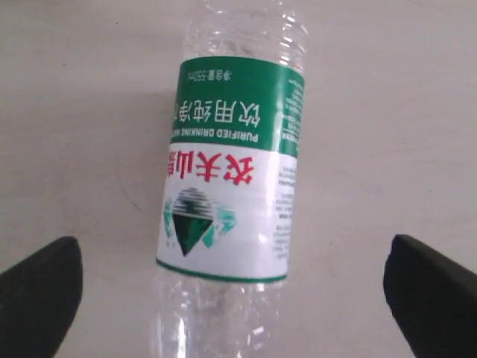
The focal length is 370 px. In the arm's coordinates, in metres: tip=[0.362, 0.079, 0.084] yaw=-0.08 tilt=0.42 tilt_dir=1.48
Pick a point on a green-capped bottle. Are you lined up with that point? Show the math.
Green-capped bottle: at (227, 186)
Where the gripper would land: (234, 248)
Gap right in the image ≈ -0.004 m
Gap up in the image ≈ 0.025 m
Image right, in the arm's axes = (cos(yaw), sin(yaw)) = (cos(-0.08), sin(-0.08)) = (0.997, -0.080)
Image up, in the arm's axes = (-sin(yaw), cos(yaw)) = (0.080, 0.997)
Move = gap right · image right + gap up · image up = -0.004 · (0.997, -0.080) + 0.025 · (0.080, 0.997) = (-0.002, 0.025) m
New position = tip + move = (0.362, 0.079) + (-0.002, 0.025) = (0.360, 0.104) m
Distance to move = √((-0.002)² + 0.025²) = 0.025 m
Lined up (within 0.02 m)? 0.025 ≥ 0.02, so no
